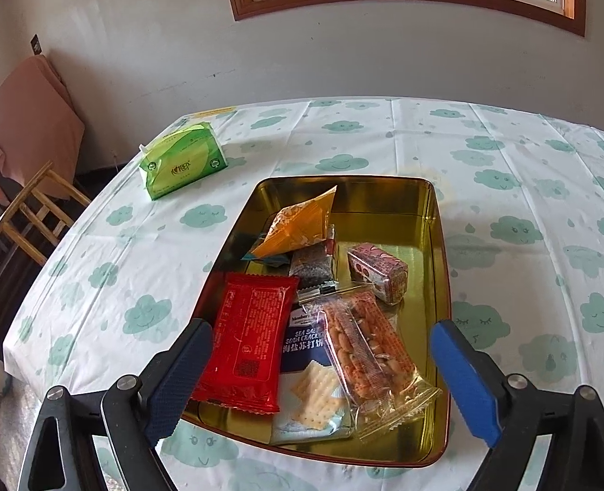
Prompt: So how far away from us is the cloud-print tablecloth at 510,168 in this picture? [inches]
Response: 12.3

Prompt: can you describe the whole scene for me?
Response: a gold-coloured metal tray of packaged snacks sits on a table covered with a white cloth patterned with green clouds. a green pack that looks like tissues lies further back, near a plain pale wall, with some wooden furniture off to the left. two dark gripper fingers with blue pads reach in from the bottom of the view.

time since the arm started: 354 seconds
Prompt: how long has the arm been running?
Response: it's been running for 354 seconds.

Prompt: I need to know which of the spot at 120,264 and the soda cracker pack at 307,373 is farther from the camera.
Response: spot at 120,264

Prompt: Quick one: the rectangular tin tray at 422,205 or the peanut bar at 365,350, which is farther out from the camera?
Response: rectangular tin tray

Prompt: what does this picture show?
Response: a robot gripper in front of a shiny gold tray of wrapped snacks on a cloud-patterned tablecloth.

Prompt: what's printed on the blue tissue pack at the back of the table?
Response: the tissue pack is actually green, with some pale lettering on it.

